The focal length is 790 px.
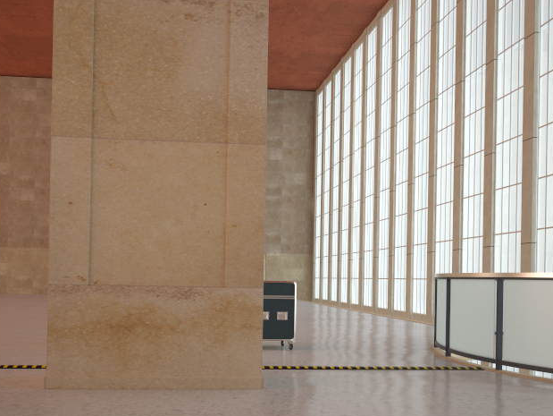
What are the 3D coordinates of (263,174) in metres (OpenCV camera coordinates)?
(-0.18, -0.47, 11.49)

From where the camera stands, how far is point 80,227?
436 inches

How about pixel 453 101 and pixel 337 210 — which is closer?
pixel 453 101

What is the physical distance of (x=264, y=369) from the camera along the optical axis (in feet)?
44.8

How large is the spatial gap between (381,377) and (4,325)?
603 inches

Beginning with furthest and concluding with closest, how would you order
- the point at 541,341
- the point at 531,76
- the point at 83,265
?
the point at 531,76, the point at 541,341, the point at 83,265

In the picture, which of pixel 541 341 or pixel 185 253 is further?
pixel 541 341

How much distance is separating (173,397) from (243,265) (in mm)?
2180

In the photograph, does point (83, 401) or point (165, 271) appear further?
point (165, 271)

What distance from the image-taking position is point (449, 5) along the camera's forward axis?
35790mm

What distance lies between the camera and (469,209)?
32310 mm

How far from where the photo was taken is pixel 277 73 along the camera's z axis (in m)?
61.9

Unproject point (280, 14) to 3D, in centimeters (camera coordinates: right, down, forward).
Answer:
(21, -1146, 4831)

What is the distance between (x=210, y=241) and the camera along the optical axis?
11.3m

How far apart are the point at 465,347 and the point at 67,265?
321 inches

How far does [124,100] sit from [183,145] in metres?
1.03

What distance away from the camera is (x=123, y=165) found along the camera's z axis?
443 inches

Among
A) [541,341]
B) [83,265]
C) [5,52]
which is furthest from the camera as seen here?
[5,52]

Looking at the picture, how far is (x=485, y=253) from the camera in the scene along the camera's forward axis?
3006 centimetres

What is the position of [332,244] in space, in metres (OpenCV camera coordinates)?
(4.18, 2.75, 58.82)

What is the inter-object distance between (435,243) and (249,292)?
26.0m

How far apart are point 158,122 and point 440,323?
28.9ft

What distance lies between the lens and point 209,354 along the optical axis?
11.2 m
